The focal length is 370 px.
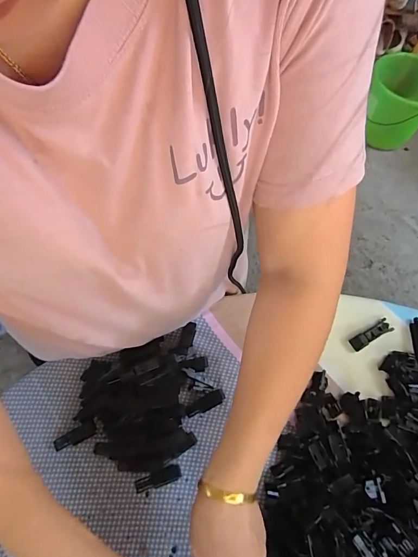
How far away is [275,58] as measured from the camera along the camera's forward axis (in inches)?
7.47

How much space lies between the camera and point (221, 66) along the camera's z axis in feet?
0.593

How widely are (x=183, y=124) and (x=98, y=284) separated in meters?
0.128

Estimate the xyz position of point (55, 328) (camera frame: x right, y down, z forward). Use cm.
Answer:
(-13.2, 4.3, 31.7)

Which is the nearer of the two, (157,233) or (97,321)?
(157,233)

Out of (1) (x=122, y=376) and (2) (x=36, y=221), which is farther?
(1) (x=122, y=376)

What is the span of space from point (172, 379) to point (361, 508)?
248 millimetres

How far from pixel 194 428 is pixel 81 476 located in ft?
0.450

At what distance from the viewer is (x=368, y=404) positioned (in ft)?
1.522

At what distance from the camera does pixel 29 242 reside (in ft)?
0.684

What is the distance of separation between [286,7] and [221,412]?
40.9cm

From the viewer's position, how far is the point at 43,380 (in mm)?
467

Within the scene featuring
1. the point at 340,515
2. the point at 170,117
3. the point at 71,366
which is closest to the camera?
the point at 170,117

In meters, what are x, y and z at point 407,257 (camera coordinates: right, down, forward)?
(0.864, -0.091, 1.595)

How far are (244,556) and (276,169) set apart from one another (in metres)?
0.321

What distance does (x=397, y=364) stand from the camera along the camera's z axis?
48.4 centimetres

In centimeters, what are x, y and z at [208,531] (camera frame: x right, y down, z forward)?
(0.0, 22.2, 32.3)

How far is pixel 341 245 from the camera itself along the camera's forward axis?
295mm

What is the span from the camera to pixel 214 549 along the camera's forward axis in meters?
0.318

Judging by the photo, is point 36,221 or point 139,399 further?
point 139,399

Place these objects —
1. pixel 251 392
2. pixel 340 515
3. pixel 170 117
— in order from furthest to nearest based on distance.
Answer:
1. pixel 340 515
2. pixel 251 392
3. pixel 170 117

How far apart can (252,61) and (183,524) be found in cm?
44.3

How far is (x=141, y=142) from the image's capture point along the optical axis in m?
0.198
